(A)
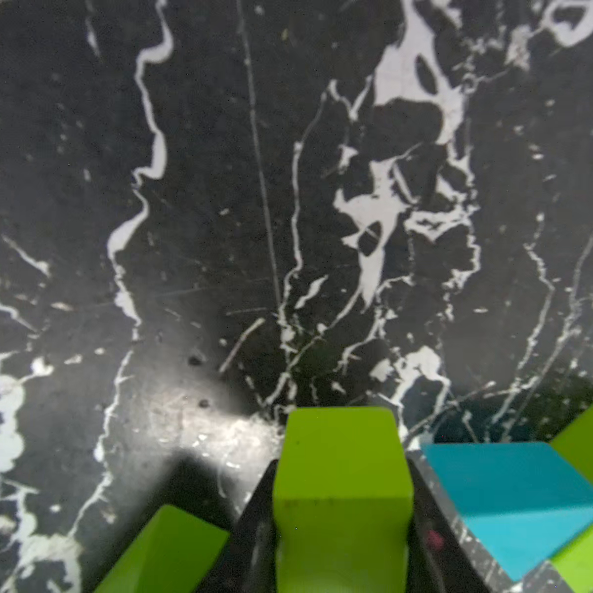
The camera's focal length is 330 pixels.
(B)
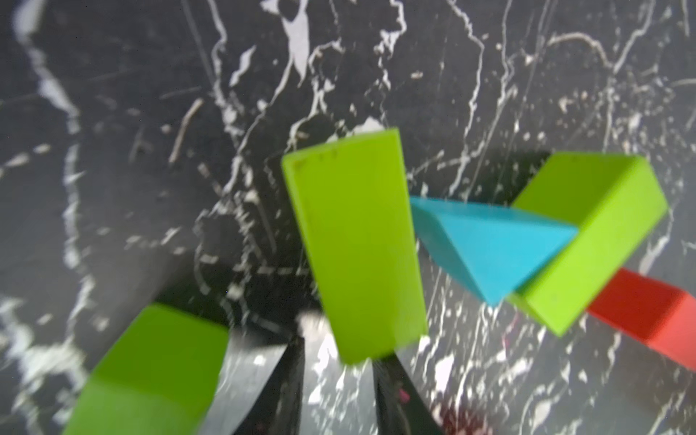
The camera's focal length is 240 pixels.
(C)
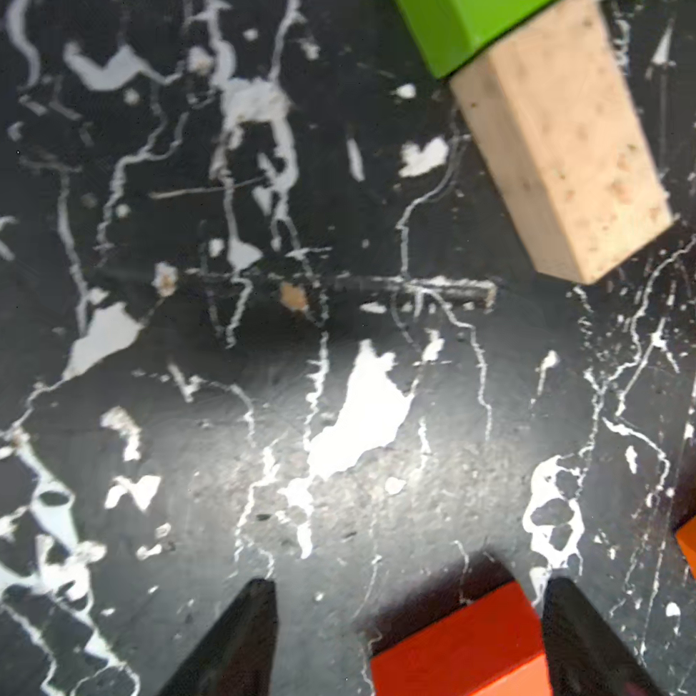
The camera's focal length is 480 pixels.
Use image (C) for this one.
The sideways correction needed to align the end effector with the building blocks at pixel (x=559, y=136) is 34 millimeters right.
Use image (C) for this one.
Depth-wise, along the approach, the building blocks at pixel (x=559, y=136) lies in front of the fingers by 60 millimeters.
